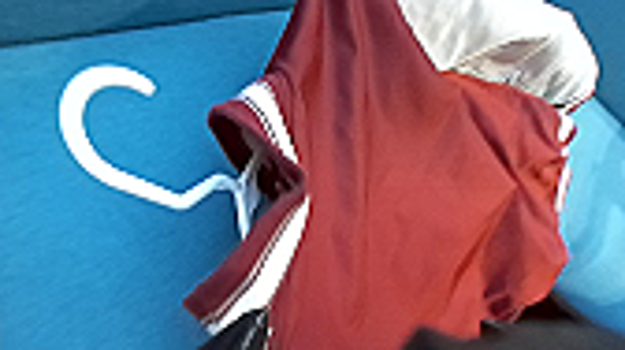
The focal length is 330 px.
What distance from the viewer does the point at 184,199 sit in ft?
1.071

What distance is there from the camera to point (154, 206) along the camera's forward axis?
1.042ft

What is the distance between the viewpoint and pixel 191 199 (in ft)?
1.083
